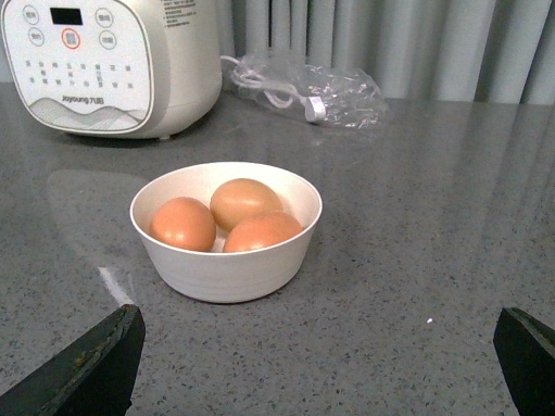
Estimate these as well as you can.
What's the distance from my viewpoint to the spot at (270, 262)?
9.3 inches
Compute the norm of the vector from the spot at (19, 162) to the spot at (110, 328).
16.5 inches
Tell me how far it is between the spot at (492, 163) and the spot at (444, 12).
11.8 inches
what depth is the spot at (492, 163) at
18.0 inches
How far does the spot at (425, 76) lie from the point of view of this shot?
27.0 inches
